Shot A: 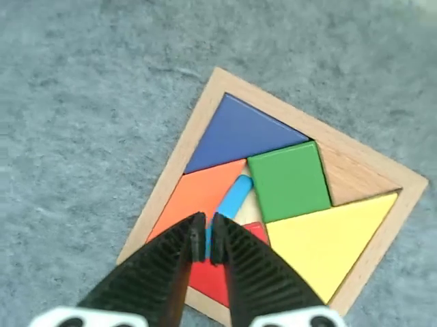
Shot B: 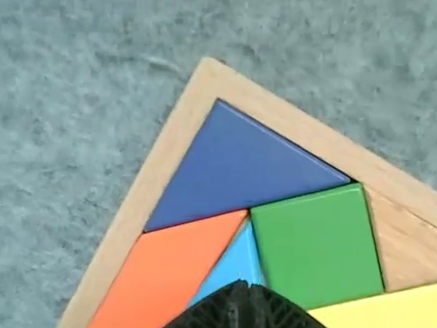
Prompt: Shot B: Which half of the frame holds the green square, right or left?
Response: right

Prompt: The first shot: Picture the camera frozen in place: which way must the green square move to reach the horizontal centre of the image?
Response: left

